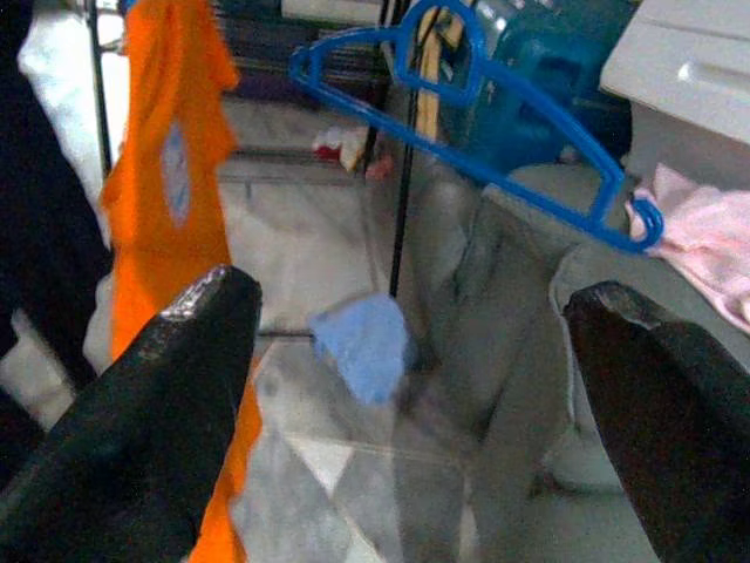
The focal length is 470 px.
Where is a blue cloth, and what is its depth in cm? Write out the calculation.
Pixel: (366, 337)
Opposite edges: (348, 304), (385, 403)
Span in the image = sqrt((385 - 348)**2 + (403 - 304)**2) = 106 px
Physical span ~ 23.6 cm
Distance = focal length * physical span / span in the image = 470 * 23.6 / 106 = 104.6 cm
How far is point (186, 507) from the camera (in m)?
0.067
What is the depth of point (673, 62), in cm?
57.9
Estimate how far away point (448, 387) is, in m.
0.944
